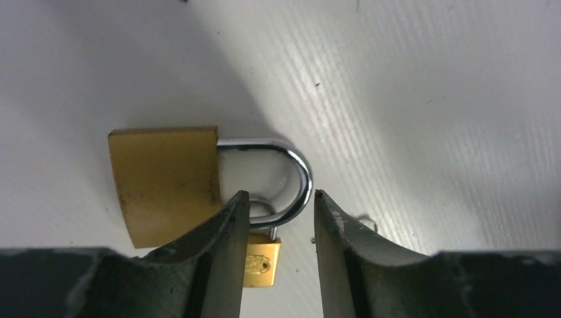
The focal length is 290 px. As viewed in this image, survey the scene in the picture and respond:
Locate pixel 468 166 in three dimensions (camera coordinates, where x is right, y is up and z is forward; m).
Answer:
(0.120, -0.004, 0.186)

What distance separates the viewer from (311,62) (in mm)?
145

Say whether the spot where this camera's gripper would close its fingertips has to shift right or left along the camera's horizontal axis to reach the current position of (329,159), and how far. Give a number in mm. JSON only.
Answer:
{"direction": "right", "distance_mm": 28}

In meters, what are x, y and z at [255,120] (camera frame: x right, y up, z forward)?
(-0.016, 0.021, 0.152)

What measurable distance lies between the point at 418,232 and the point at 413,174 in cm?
4.8

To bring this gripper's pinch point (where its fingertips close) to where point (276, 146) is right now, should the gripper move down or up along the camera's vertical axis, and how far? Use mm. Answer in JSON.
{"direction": "up", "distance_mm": 26}

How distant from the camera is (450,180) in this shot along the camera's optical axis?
18.8 centimetres

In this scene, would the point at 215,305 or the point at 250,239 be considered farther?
the point at 250,239

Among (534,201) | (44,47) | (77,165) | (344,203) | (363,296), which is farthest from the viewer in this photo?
(534,201)

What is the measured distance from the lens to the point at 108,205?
0.158 m

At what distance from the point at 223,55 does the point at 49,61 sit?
77mm

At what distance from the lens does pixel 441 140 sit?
0.175 m

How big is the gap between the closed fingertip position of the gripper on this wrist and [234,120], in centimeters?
4.6

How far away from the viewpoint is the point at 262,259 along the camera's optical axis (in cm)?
17.0

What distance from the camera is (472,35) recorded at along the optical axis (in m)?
0.153

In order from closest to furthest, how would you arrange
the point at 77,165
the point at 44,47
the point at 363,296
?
the point at 363,296
the point at 44,47
the point at 77,165

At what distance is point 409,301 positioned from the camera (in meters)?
0.043

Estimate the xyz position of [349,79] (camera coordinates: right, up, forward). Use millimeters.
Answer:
(34, 43, 152)

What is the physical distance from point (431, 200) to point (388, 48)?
0.347 feet

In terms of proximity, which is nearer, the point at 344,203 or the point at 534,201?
the point at 344,203

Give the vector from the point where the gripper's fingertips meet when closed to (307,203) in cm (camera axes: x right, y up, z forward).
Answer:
(1.6, -0.9, 2.9)

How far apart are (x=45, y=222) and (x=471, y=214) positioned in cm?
27.0

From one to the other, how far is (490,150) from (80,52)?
23.6cm

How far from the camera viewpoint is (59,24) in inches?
4.83

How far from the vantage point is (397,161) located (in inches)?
6.94

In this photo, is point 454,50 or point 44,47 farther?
point 454,50
